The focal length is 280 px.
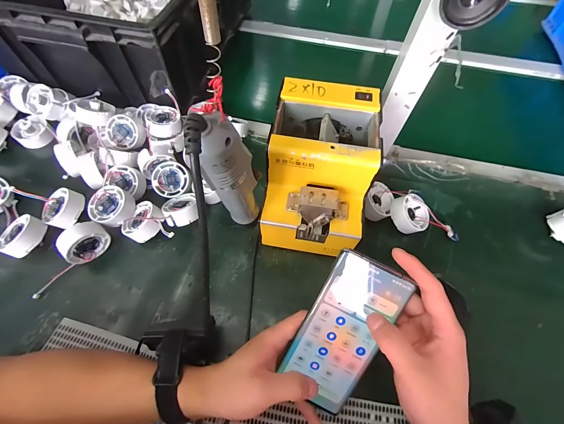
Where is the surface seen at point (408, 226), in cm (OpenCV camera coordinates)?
(18.1, 2.0, 39.8)

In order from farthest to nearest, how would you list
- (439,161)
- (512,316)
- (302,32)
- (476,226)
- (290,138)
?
(302,32), (439,161), (476,226), (512,316), (290,138)

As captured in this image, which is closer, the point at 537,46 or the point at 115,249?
the point at 115,249

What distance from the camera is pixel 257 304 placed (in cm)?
36.2

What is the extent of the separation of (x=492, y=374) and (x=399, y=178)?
28.3cm

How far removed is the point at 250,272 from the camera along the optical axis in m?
0.380

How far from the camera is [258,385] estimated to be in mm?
238

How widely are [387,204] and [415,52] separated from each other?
7.83 inches

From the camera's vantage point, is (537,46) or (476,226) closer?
(476,226)

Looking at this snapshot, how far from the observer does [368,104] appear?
0.334 m

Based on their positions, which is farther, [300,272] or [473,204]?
[473,204]

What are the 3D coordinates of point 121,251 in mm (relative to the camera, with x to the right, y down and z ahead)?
(-230, 57, 395)

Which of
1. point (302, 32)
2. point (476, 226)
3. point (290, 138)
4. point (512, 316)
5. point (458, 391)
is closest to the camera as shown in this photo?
point (458, 391)

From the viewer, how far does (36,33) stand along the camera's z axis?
0.412m

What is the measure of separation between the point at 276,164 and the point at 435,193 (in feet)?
0.933

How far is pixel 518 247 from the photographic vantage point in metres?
0.420

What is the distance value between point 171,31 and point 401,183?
1.421 feet

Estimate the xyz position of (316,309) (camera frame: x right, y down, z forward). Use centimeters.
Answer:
(3.3, 9.4, 26.9)

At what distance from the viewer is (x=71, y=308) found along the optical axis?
353mm

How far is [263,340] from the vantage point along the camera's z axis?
0.274m

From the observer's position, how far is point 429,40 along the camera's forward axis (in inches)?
11.99

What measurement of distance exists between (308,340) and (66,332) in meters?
0.303

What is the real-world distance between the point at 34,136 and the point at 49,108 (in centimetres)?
5.4
